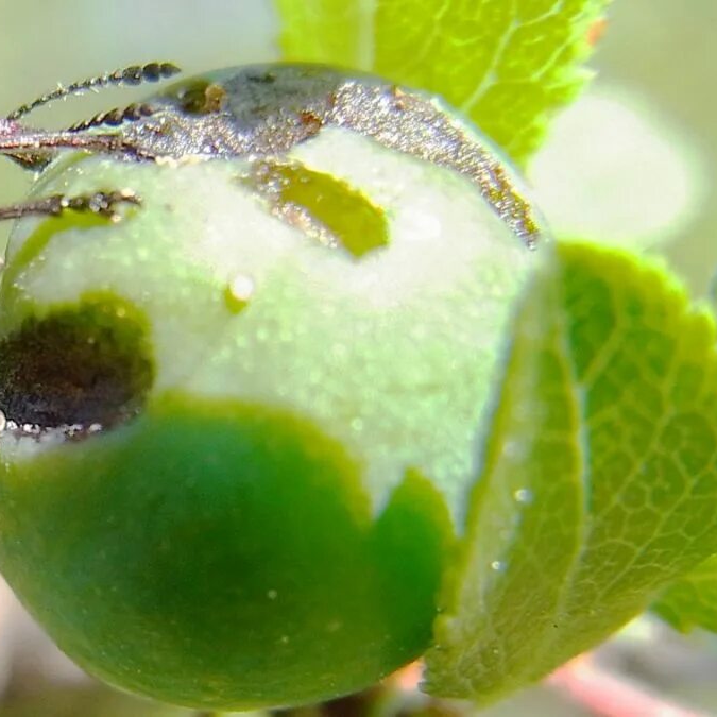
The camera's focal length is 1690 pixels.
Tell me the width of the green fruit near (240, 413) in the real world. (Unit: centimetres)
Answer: 1.1 centimetres.
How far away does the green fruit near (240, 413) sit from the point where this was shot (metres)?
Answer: 0.031 metres.
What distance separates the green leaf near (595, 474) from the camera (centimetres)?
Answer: 3.0 centimetres.
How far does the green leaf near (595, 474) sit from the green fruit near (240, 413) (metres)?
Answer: 0.006 metres.
